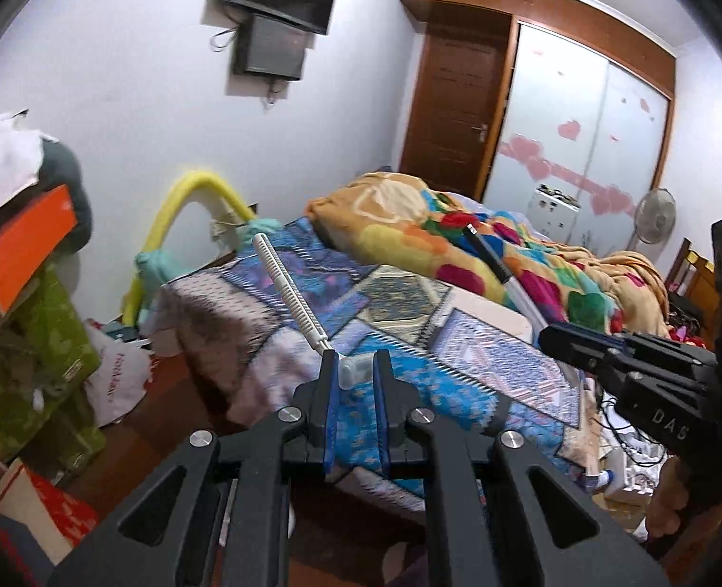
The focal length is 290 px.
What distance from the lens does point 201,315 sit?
0.459m

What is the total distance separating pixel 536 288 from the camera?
66.9 centimetres

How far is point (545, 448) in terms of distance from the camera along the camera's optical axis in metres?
0.350

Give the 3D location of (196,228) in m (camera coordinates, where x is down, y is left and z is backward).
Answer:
(-0.281, 0.721, -1.107)

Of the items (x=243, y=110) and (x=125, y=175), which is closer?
(x=125, y=175)

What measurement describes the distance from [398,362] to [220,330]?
0.985ft

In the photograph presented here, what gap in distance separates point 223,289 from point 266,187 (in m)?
1.122

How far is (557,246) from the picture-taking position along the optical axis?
3.701 feet

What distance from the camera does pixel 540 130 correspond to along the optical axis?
168.3 cm

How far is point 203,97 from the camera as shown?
0.824 meters

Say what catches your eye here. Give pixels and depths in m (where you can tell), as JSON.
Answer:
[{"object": "orange box", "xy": [23, 246]}, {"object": "white disposable razor", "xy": [288, 288], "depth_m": 0.154}, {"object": "white plastic bag", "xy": [117, 369], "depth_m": 0.622}, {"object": "colourful blanket", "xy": [421, 247], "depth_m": 0.745}, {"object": "wooden door", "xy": [452, 98], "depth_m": 2.343}, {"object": "patterned blue quilt", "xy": [395, 321], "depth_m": 0.546}]

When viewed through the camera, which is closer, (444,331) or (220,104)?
(444,331)

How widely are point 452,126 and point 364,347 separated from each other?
2836 millimetres

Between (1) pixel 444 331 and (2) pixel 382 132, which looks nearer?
(1) pixel 444 331

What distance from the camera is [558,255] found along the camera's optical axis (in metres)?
1.037

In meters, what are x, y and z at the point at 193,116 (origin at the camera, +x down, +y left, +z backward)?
(-0.684, 0.648, -0.835)

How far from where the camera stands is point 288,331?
1.450ft

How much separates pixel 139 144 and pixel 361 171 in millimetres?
1993
